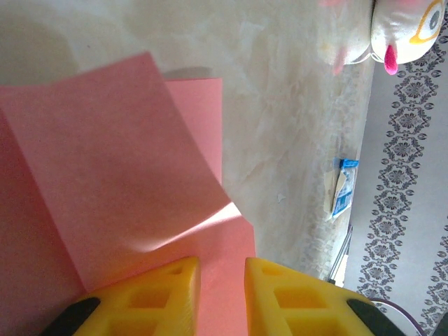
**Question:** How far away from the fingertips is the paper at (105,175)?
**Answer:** ~5.2 cm

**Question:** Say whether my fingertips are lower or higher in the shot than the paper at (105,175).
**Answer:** lower

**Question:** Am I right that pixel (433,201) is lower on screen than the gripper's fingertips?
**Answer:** no

